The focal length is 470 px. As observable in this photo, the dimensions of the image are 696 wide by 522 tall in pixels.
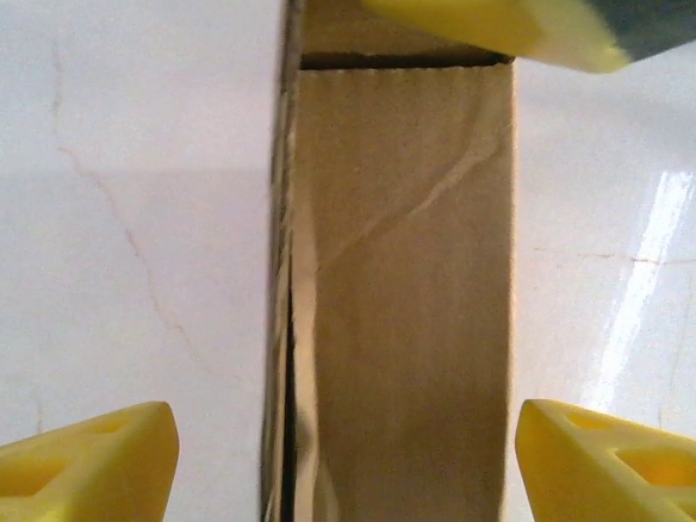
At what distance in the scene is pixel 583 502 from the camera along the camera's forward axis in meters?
0.07

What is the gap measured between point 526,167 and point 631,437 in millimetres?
200

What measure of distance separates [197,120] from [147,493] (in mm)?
235

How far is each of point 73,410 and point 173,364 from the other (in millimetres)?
74

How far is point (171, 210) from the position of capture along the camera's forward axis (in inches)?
10.91

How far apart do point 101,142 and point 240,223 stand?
0.10 meters

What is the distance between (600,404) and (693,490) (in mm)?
212

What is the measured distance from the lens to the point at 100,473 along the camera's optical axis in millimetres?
67

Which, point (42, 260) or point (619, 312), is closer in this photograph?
point (619, 312)

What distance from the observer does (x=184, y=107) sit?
275 millimetres

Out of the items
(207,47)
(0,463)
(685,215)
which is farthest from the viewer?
(207,47)

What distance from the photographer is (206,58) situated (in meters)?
0.27

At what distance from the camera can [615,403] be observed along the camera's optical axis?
0.25m

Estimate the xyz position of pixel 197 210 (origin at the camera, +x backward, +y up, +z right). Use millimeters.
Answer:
(-275, 30, -89)

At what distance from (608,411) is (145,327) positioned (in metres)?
0.26

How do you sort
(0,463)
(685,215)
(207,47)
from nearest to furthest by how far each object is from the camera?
(0,463) → (685,215) → (207,47)

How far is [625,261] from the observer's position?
246 millimetres

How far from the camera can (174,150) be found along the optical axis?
0.906 ft

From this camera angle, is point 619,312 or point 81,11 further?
point 81,11

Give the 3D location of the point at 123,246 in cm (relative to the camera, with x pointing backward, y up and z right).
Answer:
(-28.2, 0.9, -13.7)

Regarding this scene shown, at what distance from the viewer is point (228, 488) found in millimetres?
276

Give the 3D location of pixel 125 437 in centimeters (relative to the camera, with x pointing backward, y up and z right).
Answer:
(-7.6, -2.9, -3.6)

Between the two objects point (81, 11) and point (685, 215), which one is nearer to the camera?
point (685, 215)
